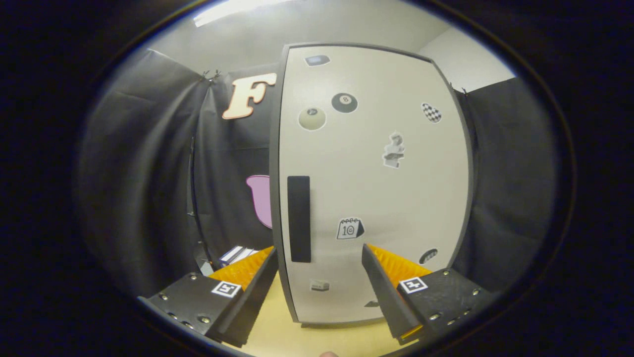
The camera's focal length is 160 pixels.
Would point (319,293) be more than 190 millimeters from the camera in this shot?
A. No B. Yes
B. Yes
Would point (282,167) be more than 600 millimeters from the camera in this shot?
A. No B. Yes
A. No
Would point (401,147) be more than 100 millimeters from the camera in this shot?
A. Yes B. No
A. Yes
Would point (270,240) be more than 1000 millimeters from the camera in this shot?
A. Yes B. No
B. No
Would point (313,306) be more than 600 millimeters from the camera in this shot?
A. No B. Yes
A. No
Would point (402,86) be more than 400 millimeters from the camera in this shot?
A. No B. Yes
A. No
